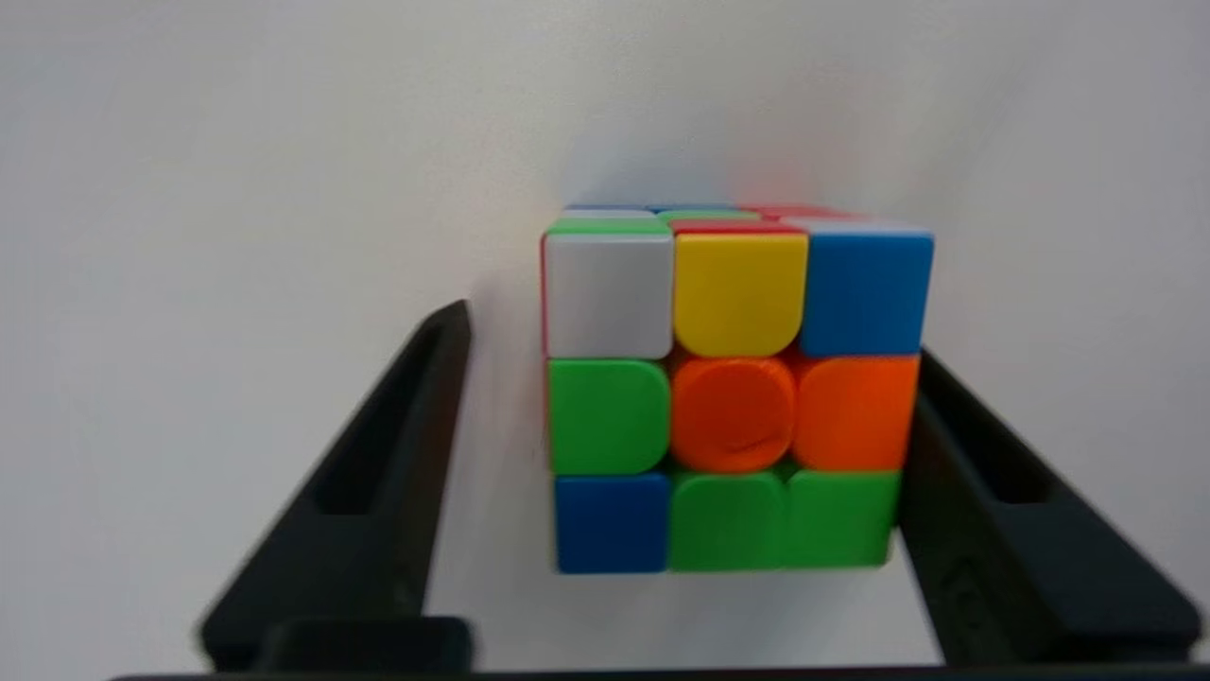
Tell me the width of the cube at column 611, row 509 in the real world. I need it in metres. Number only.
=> 0.018
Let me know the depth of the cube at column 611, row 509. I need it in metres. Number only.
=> 0.095
